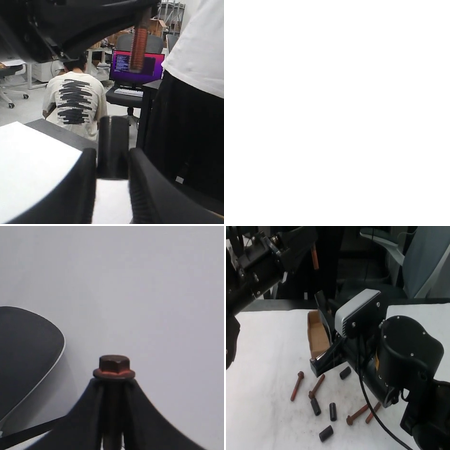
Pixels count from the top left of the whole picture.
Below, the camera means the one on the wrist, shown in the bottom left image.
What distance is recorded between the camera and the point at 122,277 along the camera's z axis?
76.7 cm

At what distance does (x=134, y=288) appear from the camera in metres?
0.75

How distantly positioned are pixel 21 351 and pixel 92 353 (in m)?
0.26

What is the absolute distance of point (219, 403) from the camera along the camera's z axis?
668mm

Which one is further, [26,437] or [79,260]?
[79,260]

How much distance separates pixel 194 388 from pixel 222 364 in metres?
0.10

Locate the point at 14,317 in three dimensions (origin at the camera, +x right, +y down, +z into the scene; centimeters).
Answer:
(-39.4, -8.5, 95.5)

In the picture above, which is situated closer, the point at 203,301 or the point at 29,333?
the point at 203,301

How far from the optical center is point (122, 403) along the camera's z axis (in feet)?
0.35

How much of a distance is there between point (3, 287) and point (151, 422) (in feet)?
3.58

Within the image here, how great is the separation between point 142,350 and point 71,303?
1.042 ft

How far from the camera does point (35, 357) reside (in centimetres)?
80.6

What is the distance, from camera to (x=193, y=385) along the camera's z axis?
0.69m

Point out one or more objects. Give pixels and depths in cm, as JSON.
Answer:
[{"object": "rusty bolt", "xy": [114, 366], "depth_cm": 10.4}]

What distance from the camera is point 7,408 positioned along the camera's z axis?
0.76 meters

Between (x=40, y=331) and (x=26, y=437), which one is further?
(x=40, y=331)

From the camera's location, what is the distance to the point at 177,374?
2.339 ft

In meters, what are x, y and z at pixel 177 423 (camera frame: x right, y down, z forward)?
(0.194, 0.253, 0.720)
